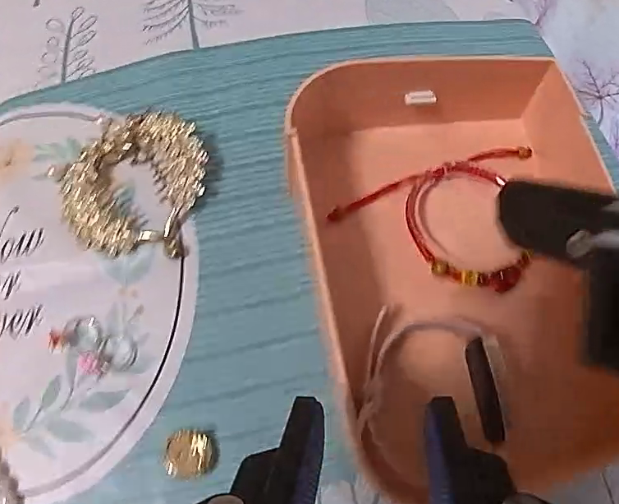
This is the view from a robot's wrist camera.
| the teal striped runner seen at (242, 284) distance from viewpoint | 21.2 cm |
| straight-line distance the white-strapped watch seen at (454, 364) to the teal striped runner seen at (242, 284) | 9.4 cm |
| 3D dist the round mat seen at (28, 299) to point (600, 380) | 26.2 cm |
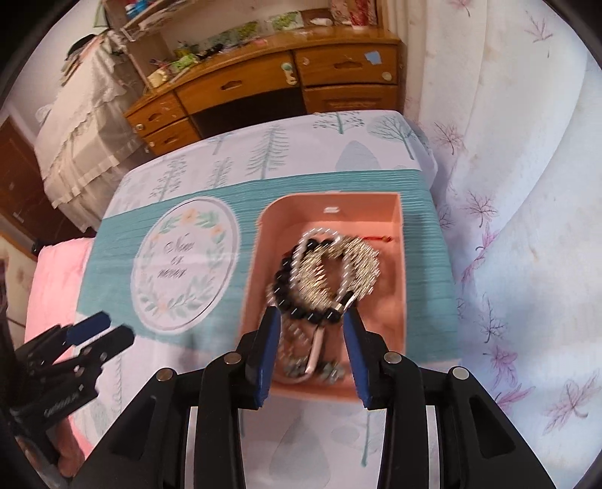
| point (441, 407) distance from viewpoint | 5.9 cm |
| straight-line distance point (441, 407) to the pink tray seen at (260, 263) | 18.2 cm |
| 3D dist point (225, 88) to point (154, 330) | 84.1 cm |
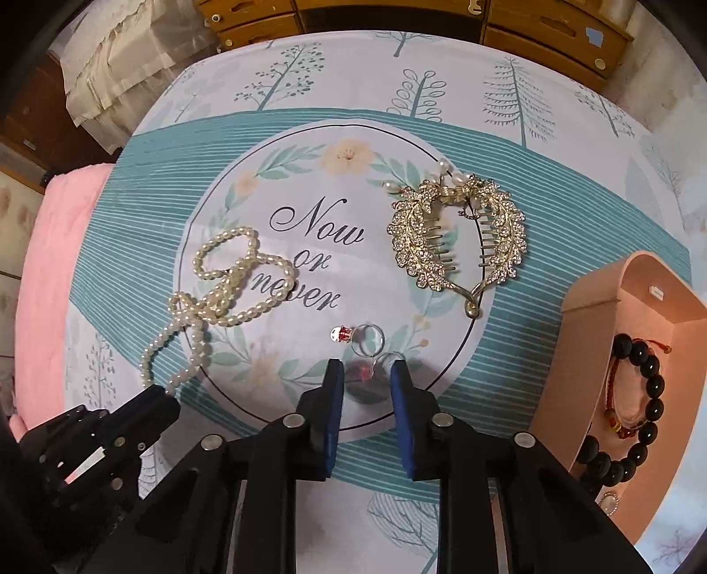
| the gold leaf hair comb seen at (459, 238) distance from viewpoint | 13.6 cm |
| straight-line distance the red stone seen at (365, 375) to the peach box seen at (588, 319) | 11.6 cm |
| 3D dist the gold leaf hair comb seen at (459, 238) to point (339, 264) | 6.6 cm |
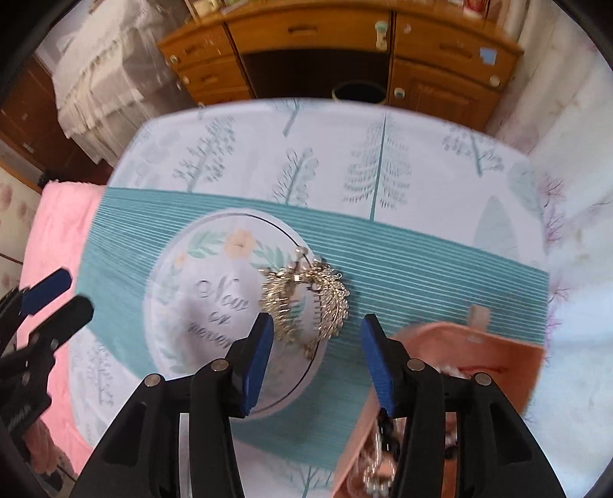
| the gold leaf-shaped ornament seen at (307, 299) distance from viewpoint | 19.2 cm |
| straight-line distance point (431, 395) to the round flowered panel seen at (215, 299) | 19.4 cm |
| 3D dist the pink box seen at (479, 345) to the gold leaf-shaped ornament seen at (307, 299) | 14.1 cm |
